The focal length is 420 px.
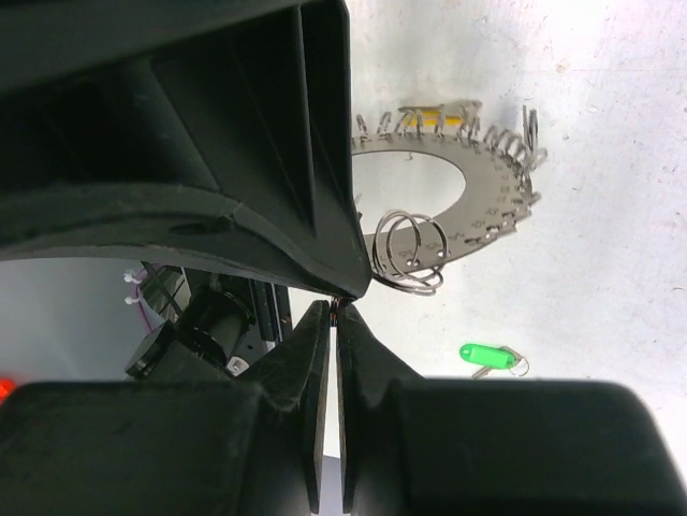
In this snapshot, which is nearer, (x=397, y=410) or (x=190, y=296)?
(x=397, y=410)

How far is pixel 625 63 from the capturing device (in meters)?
0.242

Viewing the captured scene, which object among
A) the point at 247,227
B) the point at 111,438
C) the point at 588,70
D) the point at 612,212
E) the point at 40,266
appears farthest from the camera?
the point at 40,266

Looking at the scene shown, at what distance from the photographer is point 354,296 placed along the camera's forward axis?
125 millimetres

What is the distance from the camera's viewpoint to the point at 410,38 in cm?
26.0

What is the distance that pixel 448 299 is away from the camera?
367mm

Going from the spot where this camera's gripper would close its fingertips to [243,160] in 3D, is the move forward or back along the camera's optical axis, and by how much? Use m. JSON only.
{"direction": "back", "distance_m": 0.072}

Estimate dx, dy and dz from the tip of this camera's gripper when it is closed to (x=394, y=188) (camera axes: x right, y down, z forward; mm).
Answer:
(43, -70, 170)

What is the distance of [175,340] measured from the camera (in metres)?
0.323

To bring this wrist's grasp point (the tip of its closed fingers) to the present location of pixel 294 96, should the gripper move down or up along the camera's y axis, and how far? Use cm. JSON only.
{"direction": "up", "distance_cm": 5.0}

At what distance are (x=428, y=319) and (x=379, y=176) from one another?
0.145m

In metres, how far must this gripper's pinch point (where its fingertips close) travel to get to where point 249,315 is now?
0.279

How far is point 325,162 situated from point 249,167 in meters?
0.034

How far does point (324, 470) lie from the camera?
23.43 inches

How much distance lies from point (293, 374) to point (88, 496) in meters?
0.054

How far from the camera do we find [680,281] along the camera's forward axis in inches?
12.12

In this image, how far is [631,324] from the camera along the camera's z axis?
338 millimetres

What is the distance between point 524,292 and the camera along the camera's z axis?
0.345m

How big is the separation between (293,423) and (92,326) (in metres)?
0.565

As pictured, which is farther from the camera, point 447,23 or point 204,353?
point 204,353

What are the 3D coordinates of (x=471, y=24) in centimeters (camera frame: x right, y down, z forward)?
(7.7, -13.7, 24.8)

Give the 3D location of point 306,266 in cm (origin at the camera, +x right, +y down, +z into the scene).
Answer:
(-0.8, 0.2, 9.2)

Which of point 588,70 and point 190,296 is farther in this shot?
point 190,296

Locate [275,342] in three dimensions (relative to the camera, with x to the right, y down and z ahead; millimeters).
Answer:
(-70, 91, 451)

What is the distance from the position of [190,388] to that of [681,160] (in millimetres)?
330

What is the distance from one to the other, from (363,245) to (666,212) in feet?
0.874

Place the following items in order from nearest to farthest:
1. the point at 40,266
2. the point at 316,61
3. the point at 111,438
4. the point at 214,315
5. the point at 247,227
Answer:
the point at 111,438
the point at 247,227
the point at 316,61
the point at 214,315
the point at 40,266
